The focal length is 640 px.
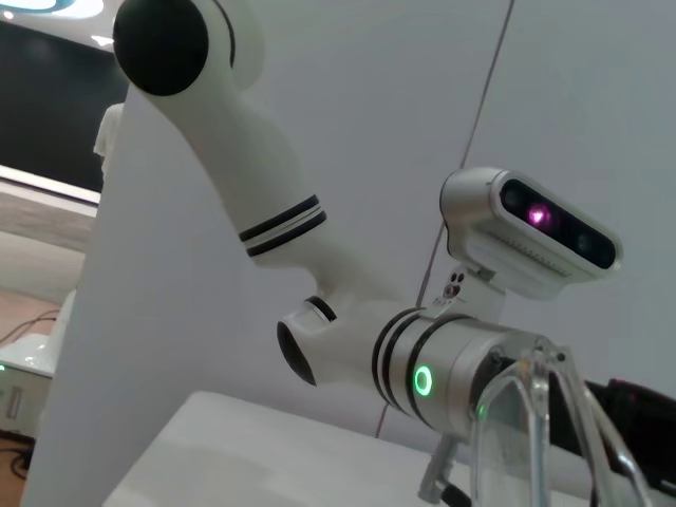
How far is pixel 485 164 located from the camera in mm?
735

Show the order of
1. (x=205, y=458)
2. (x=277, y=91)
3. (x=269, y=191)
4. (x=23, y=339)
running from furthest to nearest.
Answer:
(x=23, y=339) → (x=277, y=91) → (x=205, y=458) → (x=269, y=191)

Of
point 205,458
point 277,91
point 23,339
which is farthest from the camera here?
point 23,339

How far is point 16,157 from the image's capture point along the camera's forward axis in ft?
15.259

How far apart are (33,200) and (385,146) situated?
4287 millimetres

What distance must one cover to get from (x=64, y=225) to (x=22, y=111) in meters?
0.994

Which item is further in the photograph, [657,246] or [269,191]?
[657,246]

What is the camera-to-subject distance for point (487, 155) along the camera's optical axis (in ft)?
2.406

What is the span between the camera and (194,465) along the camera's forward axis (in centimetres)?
54.7

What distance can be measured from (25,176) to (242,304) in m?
4.508

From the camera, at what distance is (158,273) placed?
0.742 meters

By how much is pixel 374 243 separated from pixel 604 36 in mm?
346

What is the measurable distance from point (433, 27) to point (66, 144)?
14.701 feet

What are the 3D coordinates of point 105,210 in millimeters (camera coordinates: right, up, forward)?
(-275, 52, 737)

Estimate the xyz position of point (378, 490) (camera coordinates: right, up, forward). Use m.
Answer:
(0.032, -0.222, 0.609)

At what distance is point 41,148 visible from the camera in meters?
4.643

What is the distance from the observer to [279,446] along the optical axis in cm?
64.2

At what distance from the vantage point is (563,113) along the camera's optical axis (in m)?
0.730

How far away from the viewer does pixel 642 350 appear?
752mm

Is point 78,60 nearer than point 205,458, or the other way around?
point 205,458

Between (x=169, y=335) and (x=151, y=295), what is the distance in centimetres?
5.1

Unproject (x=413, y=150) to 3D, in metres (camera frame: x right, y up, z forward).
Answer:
(0.078, 0.121, 0.732)

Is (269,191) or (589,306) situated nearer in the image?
(269,191)
